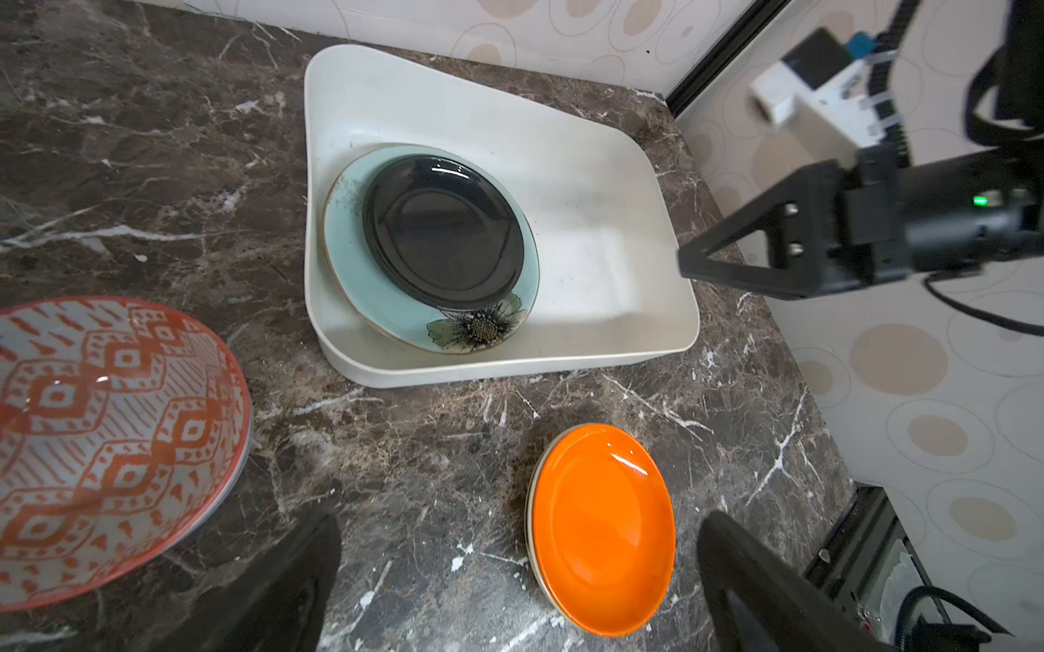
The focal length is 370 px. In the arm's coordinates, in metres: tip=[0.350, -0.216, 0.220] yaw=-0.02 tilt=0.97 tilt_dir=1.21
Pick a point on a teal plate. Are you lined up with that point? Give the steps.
Teal plate: at (440, 331)
Where the gripper would land if lowered straight down: (383, 516)
Error right in the picture ≈ 0.025 m
Error up in the picture ≈ 0.134 m
Picture right, in the arm's axes = (cos(yaw), sin(yaw)) = (cos(-0.02), sin(-0.02)) = (1.000, -0.020)
Picture up, in the arm's axes = (-sin(yaw), cos(yaw)) = (0.020, 1.000)
Move = error right × picture right + error up × picture up = 0.025 × (1.000, -0.020) + 0.134 × (0.020, 1.000) = (0.028, 0.134) m
Goal = tip + move = (0.350, -0.216) + (0.028, 0.134) = (0.378, -0.082) m
Distance to move = √(0.028² + 0.134²) = 0.137 m
Lined up (within 0.02 m)? 0.137 ≥ 0.02, so no
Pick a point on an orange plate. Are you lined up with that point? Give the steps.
Orange plate: at (603, 514)
Where the gripper would land if lowered straight down: (383, 516)
Error right in the picture ≈ 0.191 m
Error up in the picture ≈ -0.001 m
Picture right, in the arm's axes = (cos(yaw), sin(yaw)) = (cos(-0.02), sin(-0.02)) = (1.000, -0.020)
Picture up, in the arm's axes = (-sin(yaw), cos(yaw)) = (0.020, 1.000)
Move = error right × picture right + error up × picture up = 0.191 × (1.000, -0.020) + (-0.001) × (0.020, 1.000) = (0.191, -0.005) m
Goal = tip + move = (0.350, -0.216) + (0.191, -0.005) = (0.541, -0.221) m
Distance to move = √(0.191² + (-0.005)²) = 0.191 m
Lined up (within 0.02 m)? 0.191 ≥ 0.02, so no
